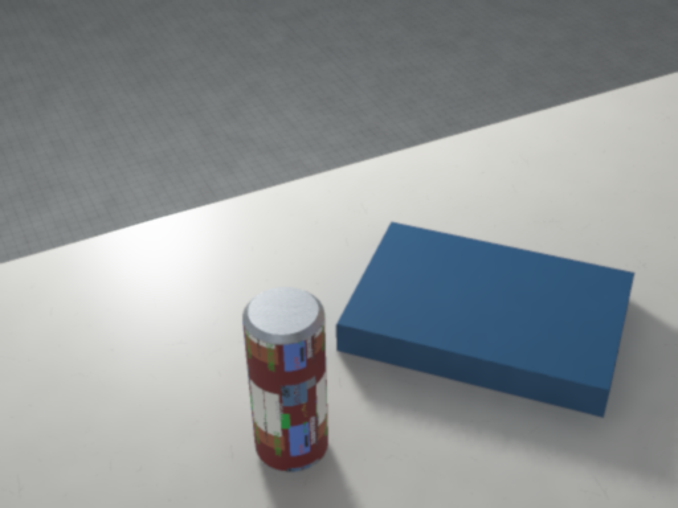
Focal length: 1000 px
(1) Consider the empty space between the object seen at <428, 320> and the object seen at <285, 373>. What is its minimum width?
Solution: 7.5 cm.
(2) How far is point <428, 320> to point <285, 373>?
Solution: 17.9 cm.
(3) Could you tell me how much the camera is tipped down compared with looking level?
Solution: 39°.
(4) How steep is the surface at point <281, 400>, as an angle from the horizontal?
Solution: 90°.
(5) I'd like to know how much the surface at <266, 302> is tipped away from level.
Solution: 0°.
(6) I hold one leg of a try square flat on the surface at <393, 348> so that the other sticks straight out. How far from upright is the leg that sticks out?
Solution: 90°.
